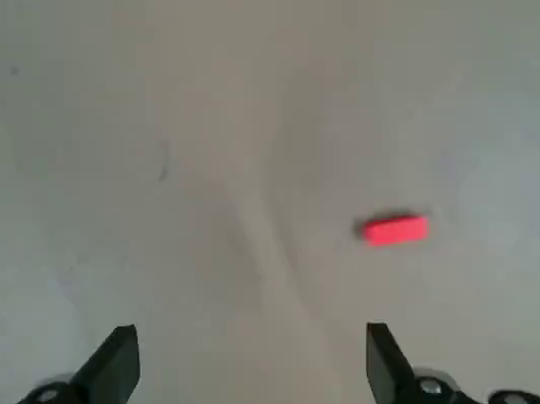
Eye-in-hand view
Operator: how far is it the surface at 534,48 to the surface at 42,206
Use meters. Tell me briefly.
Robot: Best guess: 0.289 metres.
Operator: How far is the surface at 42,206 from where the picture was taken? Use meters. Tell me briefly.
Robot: Approximately 0.230 metres.
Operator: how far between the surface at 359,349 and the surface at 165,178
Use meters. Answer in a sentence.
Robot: It's about 0.151 metres.
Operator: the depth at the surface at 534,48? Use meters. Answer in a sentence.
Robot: Its depth is about 0.206 metres.
